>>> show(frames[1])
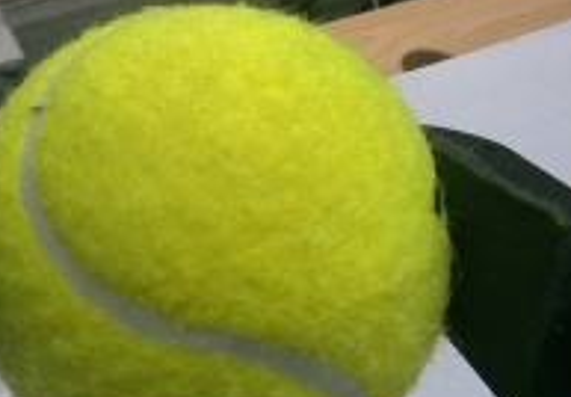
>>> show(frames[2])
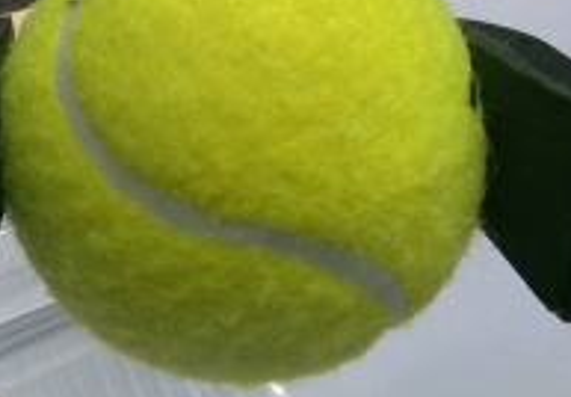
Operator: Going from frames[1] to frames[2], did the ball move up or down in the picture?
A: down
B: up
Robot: B
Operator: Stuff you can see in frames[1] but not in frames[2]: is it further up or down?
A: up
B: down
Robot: A
